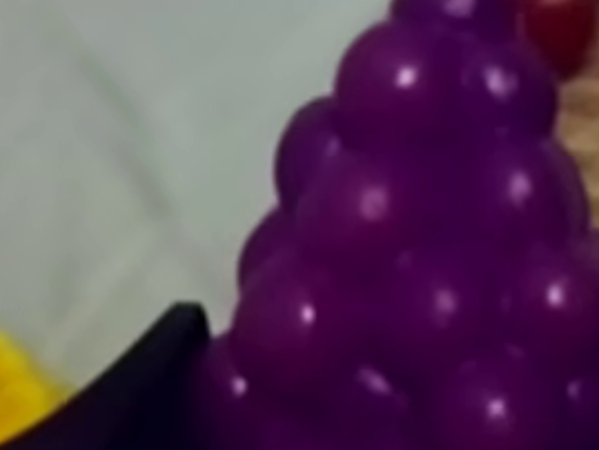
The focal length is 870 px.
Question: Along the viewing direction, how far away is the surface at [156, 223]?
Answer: Around 43.5 centimeters.

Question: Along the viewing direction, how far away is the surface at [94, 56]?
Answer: Around 47.8 centimeters.

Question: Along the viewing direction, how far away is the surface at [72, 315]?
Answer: Around 43.8 centimeters.

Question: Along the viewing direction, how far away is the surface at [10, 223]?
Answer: Around 46.6 centimeters.

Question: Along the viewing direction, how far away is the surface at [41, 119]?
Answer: Around 47.8 centimeters.

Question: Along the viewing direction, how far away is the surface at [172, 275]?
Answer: Around 42.4 centimeters.

